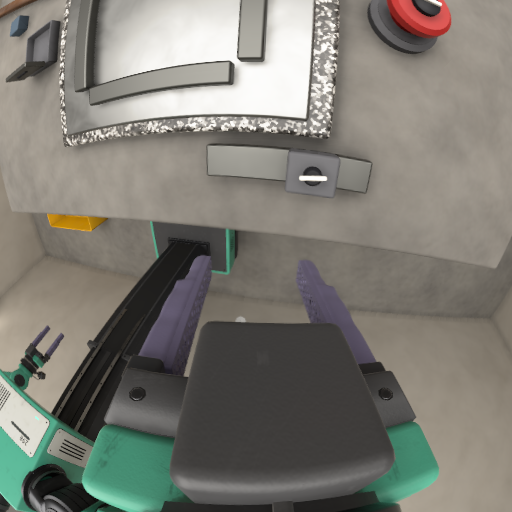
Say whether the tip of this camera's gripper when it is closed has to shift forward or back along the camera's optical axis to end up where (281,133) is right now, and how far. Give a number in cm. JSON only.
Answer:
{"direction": "forward", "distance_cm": 10.0}

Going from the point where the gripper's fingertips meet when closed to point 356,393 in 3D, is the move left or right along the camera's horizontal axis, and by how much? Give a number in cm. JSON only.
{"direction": "right", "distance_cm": 1.7}

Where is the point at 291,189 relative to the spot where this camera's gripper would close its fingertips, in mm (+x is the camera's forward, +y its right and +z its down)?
(97, 42, -86)

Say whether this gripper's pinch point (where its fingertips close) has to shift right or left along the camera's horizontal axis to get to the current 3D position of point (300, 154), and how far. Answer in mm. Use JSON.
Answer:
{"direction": "right", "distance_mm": 50}

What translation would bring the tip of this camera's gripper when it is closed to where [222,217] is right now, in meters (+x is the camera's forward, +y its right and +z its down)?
(0.205, -0.052, -0.070)

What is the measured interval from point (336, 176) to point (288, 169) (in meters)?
0.06

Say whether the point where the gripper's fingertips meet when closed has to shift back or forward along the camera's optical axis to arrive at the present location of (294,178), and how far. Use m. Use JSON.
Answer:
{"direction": "forward", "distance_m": 0.089}

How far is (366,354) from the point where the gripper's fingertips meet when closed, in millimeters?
103

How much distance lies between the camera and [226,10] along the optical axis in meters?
0.17

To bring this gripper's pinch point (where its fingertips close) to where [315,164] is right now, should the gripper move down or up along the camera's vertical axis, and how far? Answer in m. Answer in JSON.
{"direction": "up", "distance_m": 0.110}

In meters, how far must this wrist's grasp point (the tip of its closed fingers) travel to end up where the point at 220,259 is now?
0.94

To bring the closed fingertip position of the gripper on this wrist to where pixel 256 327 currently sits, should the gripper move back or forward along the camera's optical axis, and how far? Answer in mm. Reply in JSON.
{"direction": "back", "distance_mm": 121}

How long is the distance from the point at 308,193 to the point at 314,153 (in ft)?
0.15

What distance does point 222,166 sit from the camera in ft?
0.99

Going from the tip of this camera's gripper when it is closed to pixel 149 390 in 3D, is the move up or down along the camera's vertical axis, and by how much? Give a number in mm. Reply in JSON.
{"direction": "down", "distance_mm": 26}

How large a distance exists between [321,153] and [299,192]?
0.175ft

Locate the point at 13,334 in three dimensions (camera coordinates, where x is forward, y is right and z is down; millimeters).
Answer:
(965, -1672, 541)

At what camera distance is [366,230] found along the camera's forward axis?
34.3 cm

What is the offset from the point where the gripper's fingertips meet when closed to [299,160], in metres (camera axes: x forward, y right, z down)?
(0.077, 0.049, -0.114)

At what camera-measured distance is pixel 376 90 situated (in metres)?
0.23
